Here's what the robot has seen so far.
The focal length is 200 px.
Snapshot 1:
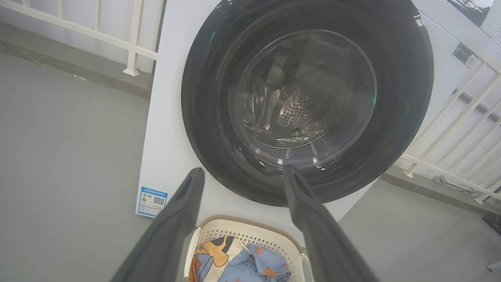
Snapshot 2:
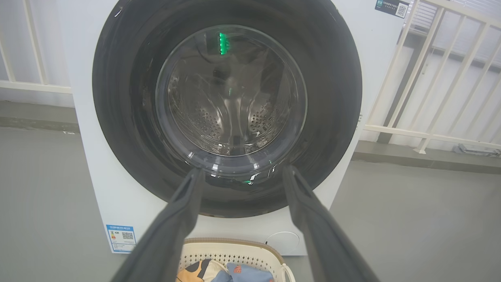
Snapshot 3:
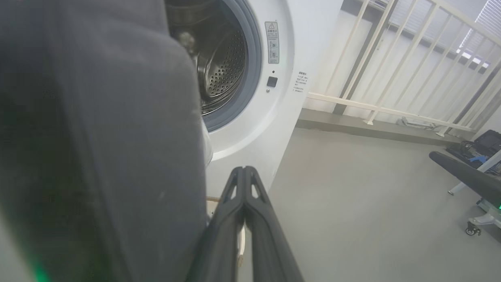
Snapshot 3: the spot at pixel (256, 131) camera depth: 506 mm
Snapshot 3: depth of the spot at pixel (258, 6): 353 mm
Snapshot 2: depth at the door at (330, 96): 351 mm
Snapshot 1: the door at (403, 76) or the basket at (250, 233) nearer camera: the door
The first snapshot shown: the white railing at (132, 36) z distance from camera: 925 mm
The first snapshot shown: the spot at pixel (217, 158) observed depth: 421 mm
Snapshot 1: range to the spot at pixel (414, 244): 937 mm
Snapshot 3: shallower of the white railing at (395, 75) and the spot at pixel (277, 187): the spot at pixel (277, 187)
